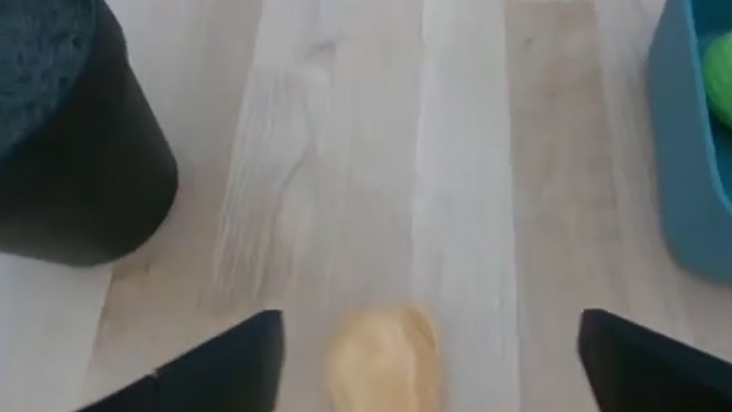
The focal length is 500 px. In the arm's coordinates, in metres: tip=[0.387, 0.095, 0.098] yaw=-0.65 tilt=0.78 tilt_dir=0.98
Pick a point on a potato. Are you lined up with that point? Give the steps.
Potato: at (382, 354)
Where the gripper would land if it went straight down: (435, 389)
Error right in the picture ≈ -0.018 m
Error up in the picture ≈ 0.011 m
Picture right, in the arm's axes = (cos(yaw), sin(yaw)) = (cos(-0.65), sin(-0.65)) = (0.796, -0.605)
Picture up, in the arm's axes = (-sin(yaw), cos(yaw)) = (0.605, 0.796)
Move = error right * picture right + error up * picture up = -0.018 * (0.796, -0.605) + 0.011 * (0.605, 0.796) = (-0.008, 0.020) m
Target = tip + move = (0.387, 0.095) + (-0.008, 0.020) = (0.379, 0.115) m
Length of the move = sqrt((-0.008)^2 + 0.020^2) = 0.022 m
Lined up (within 0.02 m)? 0.022 >= 0.02, so no
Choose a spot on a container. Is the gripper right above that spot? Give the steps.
Container: at (705, 209)
Where the gripper would land if it went straight down: (435, 389)
Error right in the picture ≈ 0.101 m
Error up in the picture ≈ 0.059 m
Picture right, in the arm's axes = (cos(yaw), sin(yaw)) = (cos(-0.65), sin(-0.65)) = (0.796, -0.605)
Picture up, in the arm's axes = (-sin(yaw), cos(yaw)) = (0.605, 0.796)
Move = error right * picture right + error up * picture up = 0.101 * (0.796, -0.605) + 0.059 * (0.605, 0.796) = (0.116, -0.014) m
Target = tip + move = (0.387, 0.095) + (0.116, -0.014) = (0.503, 0.081) m
Length of the move = sqrt(0.116^2 + (-0.014)^2) = 0.117 m
Lined up (within 0.02 m)? 0.117 >= 0.02, so no
